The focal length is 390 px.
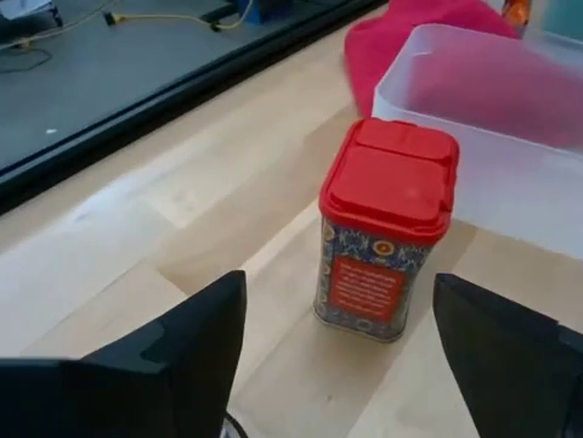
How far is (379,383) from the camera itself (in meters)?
0.177

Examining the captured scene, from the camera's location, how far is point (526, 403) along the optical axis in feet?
0.222

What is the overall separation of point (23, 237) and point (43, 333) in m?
0.074

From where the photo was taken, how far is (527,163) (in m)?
0.189

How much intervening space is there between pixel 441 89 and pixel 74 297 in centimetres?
28.6

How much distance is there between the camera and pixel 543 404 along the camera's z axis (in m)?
0.064

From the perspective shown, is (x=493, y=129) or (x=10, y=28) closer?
(x=493, y=129)

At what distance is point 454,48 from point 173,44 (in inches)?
99.48

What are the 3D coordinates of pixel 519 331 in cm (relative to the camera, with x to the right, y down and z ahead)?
(4.1, 2.0, 7.0)

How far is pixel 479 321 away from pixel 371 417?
10.7 centimetres

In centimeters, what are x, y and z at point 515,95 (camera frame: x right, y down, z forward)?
(16.2, -8.9, 28.1)

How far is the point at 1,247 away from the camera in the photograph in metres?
0.233

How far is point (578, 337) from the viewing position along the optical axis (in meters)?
0.068

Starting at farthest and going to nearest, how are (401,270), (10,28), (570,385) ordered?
(10,28) > (401,270) > (570,385)

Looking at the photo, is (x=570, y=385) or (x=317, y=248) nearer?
(x=570, y=385)

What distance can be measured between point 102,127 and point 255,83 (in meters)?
0.142

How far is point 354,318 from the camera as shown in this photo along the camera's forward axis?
18.2cm

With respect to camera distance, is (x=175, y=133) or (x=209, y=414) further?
(x=175, y=133)

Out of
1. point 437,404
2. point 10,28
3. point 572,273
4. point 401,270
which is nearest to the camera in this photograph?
point 401,270

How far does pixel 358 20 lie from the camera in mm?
470

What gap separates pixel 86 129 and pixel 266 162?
0.134 m

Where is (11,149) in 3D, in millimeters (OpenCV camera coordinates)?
(-1225, -305, 1718)

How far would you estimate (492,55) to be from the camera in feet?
0.893
